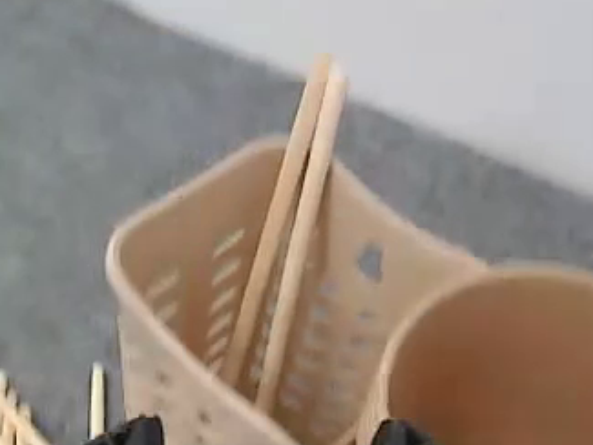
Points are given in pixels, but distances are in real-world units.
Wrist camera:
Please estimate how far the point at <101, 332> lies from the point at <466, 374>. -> 20.3cm.
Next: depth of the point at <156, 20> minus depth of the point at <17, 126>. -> 7.7cm.
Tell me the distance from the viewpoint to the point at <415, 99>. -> 47.8cm.
